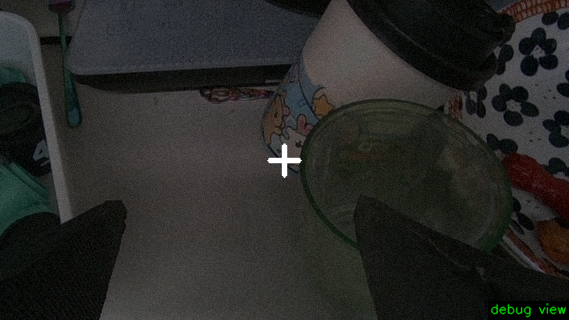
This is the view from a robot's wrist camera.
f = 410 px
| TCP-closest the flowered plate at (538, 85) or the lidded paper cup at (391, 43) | The lidded paper cup. |
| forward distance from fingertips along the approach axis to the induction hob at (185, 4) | 21.1 cm. |
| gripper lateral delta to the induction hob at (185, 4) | 3.6 cm to the left. |
